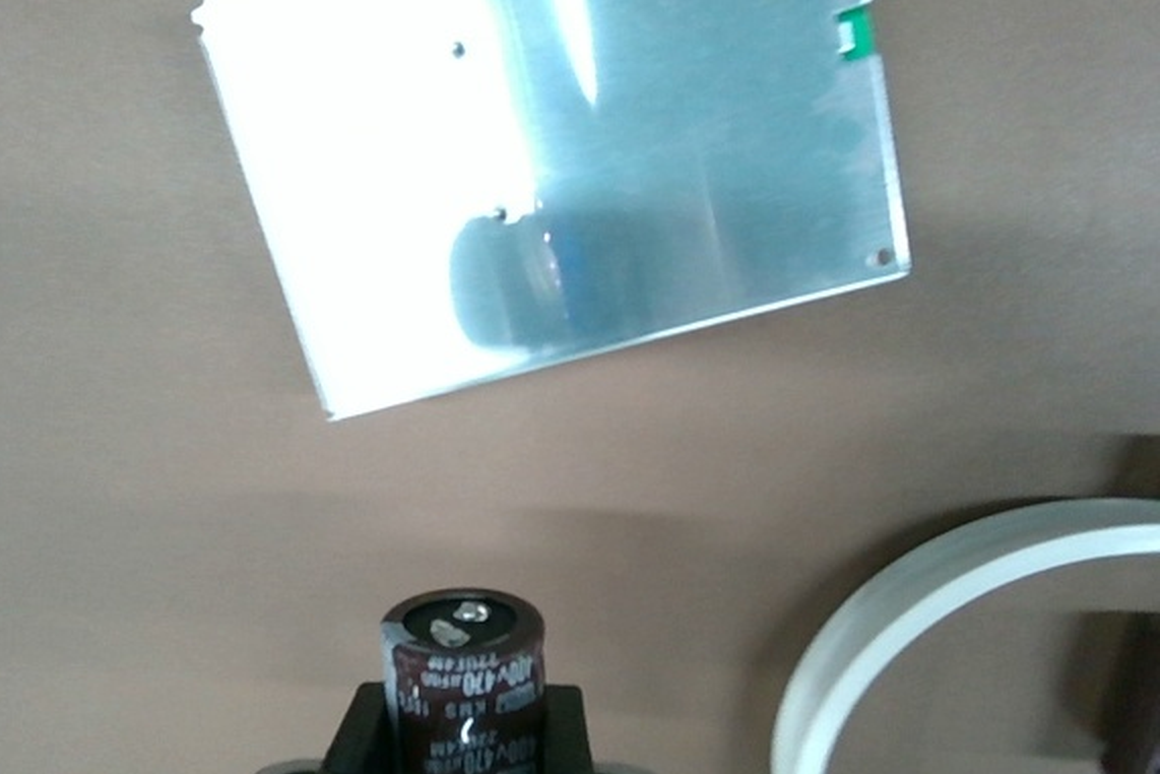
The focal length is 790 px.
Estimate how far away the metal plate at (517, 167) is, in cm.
15.9
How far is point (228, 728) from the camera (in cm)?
25.5
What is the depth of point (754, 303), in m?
0.166
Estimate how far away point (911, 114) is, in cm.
18.7
